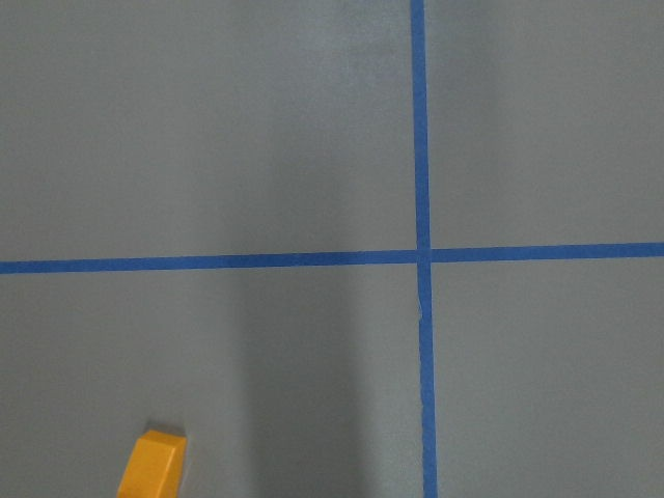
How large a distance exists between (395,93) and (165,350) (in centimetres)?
26.5

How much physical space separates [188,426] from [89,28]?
0.33 metres

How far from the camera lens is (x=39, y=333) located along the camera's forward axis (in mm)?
390

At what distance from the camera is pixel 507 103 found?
0.35 m

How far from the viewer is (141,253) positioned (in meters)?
0.38

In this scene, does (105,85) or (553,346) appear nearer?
(553,346)

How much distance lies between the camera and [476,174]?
0.35 m

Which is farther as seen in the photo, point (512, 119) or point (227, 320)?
point (227, 320)

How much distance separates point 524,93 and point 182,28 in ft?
0.88

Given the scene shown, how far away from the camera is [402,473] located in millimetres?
354

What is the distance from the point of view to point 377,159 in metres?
0.36

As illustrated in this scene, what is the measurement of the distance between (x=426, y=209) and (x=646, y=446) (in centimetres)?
22.7

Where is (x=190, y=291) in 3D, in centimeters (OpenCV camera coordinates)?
(-11.2, 3.4, 37.5)

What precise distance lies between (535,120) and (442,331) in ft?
0.55

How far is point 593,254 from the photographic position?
0.34 metres

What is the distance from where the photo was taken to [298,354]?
0.36 metres

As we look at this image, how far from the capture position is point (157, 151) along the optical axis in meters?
0.38

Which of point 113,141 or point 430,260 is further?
point 113,141

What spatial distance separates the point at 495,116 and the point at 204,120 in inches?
8.65

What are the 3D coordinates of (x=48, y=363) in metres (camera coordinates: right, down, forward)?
(-0.231, 0.094, 0.388)

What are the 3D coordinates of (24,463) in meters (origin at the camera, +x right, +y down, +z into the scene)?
(-0.253, 0.177, 0.390)
